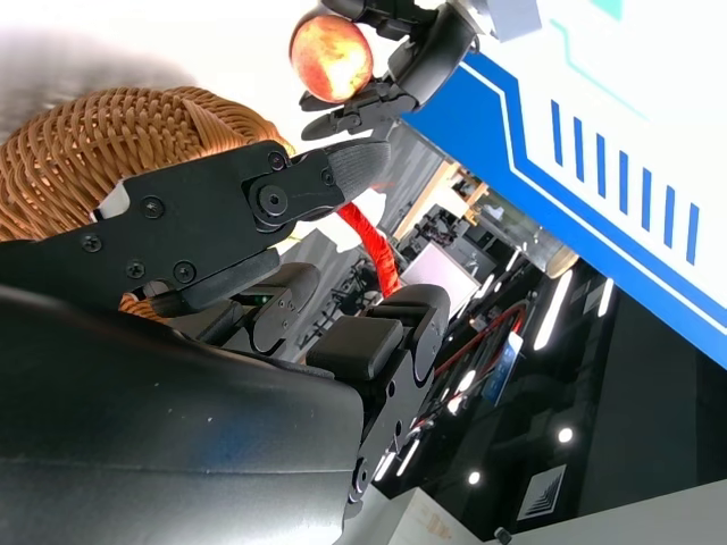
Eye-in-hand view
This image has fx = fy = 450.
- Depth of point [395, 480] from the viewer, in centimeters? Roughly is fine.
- Point [395, 480] sits about 495cm away.
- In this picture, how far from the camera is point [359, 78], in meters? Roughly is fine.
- Roughly 0.39m.
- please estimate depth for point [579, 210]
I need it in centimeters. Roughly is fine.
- Looks like 117cm.
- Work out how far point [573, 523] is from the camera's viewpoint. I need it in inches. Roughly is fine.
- Approximately 114in.
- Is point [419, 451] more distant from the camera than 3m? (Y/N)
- Y
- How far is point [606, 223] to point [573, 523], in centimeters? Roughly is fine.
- ~258cm
